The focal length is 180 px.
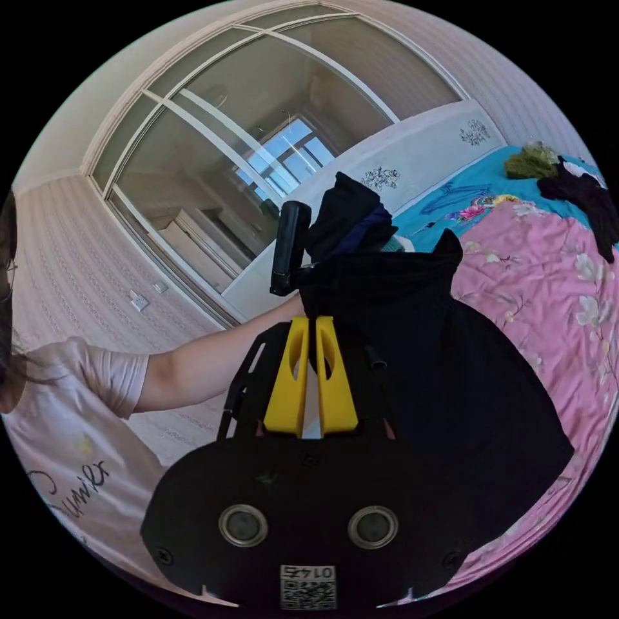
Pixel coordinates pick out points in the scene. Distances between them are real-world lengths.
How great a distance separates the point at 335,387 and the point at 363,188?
62.0cm

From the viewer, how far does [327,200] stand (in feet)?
1.87

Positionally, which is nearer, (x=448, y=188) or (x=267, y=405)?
(x=267, y=405)

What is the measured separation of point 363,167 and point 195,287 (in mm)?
1539

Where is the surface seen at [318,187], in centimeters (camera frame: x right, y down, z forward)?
(6.0, -74.0, 91.1)

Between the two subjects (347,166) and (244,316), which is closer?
(347,166)

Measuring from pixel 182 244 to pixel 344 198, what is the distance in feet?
7.83

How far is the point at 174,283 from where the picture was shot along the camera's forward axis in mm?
1263

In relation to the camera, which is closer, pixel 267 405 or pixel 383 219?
pixel 267 405

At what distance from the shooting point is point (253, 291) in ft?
4.50

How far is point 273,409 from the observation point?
64mm

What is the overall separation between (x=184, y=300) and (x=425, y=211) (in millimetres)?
1837

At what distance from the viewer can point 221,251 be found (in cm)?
218.6

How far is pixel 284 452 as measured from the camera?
4.5 cm

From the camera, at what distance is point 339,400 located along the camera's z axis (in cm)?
6.7

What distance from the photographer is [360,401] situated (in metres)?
0.07

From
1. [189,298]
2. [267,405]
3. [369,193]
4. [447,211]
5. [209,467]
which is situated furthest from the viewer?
[189,298]

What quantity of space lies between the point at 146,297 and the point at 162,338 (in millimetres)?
340

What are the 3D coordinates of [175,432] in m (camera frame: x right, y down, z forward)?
(-0.766, 0.681, 0.757)

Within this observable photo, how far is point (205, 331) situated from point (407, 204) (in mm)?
1722

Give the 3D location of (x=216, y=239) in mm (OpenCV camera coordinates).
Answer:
(-1264, -1040, 2204)

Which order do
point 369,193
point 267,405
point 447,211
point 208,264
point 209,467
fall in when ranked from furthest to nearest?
point 208,264 > point 447,211 > point 369,193 > point 267,405 > point 209,467

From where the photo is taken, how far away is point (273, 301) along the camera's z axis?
1412 mm
